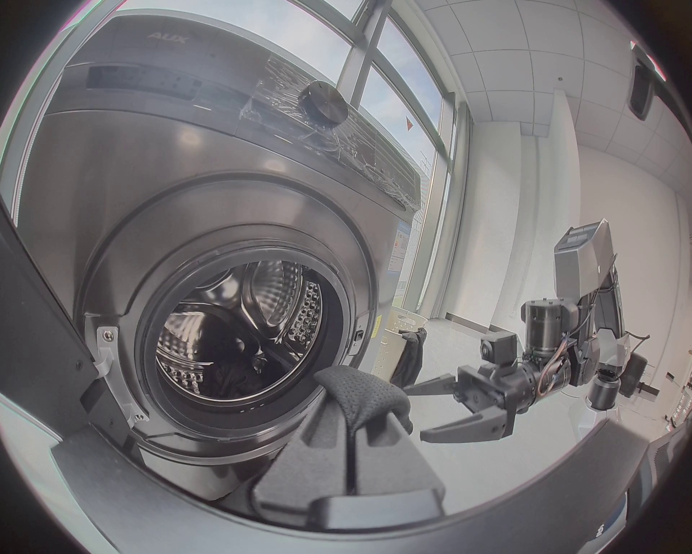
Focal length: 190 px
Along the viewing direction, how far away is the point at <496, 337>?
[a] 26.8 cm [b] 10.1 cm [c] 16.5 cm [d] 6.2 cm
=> c
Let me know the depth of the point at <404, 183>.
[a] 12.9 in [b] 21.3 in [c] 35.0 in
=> a
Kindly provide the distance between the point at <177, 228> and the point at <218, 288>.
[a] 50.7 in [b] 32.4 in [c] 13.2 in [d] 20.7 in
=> c
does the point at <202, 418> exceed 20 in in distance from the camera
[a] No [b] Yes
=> a
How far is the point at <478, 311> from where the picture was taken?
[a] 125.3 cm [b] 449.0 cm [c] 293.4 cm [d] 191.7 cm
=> d
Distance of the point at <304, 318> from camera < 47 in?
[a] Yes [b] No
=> a
